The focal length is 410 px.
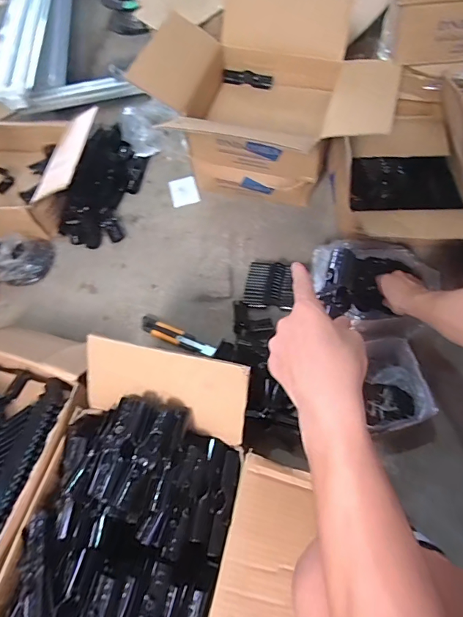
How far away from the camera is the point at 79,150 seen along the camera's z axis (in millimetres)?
933

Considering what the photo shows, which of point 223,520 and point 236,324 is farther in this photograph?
point 236,324

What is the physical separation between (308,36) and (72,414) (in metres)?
1.044

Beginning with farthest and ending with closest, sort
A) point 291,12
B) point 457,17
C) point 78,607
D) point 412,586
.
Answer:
point 291,12, point 457,17, point 78,607, point 412,586

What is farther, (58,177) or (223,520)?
(58,177)

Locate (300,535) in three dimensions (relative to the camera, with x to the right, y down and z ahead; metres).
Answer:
(0.104, 0.314, 0.649)

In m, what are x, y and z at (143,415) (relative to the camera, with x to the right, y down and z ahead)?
(-0.125, 0.146, 0.650)

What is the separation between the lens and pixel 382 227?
745 millimetres

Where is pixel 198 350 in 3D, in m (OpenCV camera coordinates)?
(-0.066, 0.074, 0.899)

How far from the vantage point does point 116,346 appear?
669mm

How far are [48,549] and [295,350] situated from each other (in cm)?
49.2

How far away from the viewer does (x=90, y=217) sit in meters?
1.054

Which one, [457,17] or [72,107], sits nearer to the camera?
[457,17]

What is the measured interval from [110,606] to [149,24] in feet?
4.838

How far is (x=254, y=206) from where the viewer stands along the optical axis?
103.7 centimetres

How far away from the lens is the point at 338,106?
3.213 ft

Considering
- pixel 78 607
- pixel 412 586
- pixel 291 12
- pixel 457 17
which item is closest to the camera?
pixel 412 586

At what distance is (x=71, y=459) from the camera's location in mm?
680

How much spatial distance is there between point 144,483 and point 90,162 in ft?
2.569

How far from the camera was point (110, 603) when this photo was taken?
581mm

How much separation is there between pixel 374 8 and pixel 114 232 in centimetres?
106.5

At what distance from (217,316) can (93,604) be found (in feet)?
1.658

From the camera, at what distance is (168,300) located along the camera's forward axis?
96.2cm
